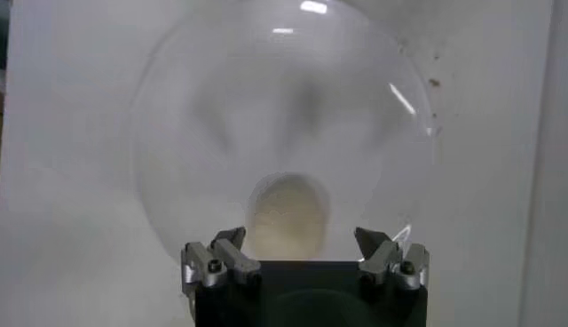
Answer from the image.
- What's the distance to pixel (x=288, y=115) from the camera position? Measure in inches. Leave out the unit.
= 12.3
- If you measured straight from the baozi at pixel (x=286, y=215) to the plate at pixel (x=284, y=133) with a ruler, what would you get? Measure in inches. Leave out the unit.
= 3.5
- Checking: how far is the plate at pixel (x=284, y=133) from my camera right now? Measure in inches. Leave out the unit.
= 12.4
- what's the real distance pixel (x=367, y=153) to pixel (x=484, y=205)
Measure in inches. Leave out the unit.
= 6.7
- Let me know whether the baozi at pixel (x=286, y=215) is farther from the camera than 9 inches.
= yes
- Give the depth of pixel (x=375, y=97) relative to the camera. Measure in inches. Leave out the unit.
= 12.6
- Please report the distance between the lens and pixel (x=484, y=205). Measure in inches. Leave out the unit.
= 14.1
